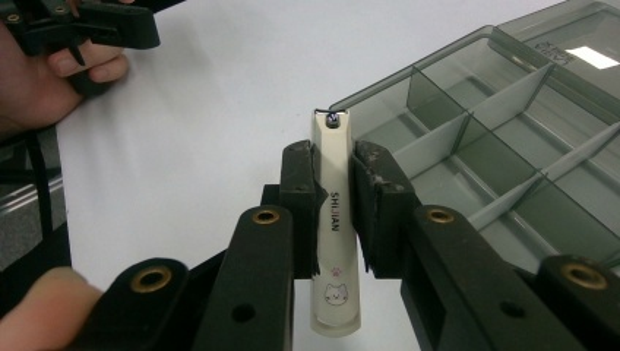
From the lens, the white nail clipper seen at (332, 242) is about 96 millimeters away.
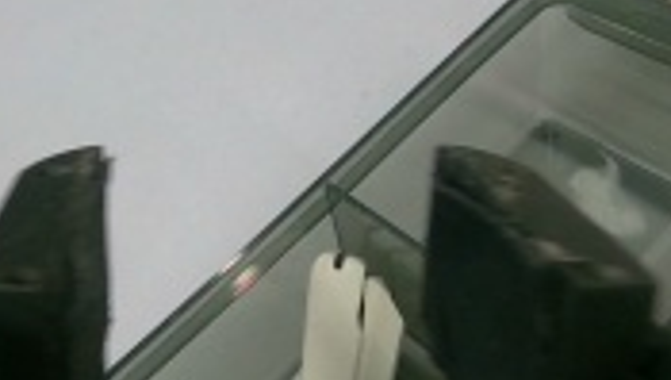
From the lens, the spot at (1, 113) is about 230 millimeters away.
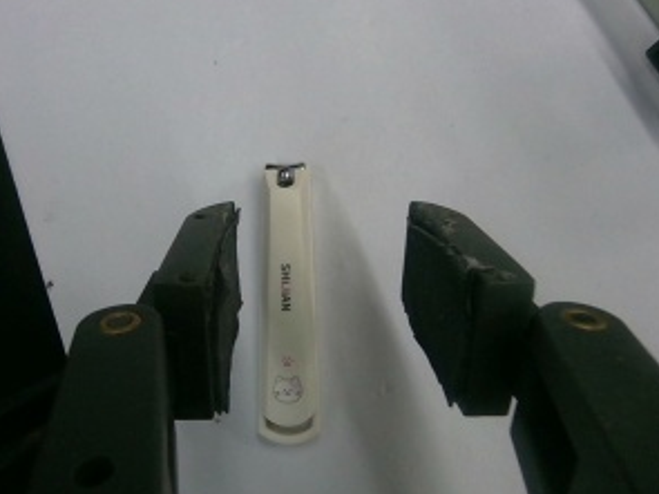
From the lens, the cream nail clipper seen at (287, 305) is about 120 millimeters away.
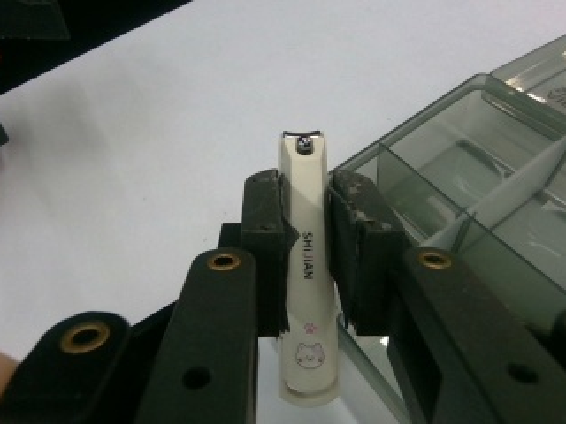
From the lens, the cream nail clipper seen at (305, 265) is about 98 millimeters away.
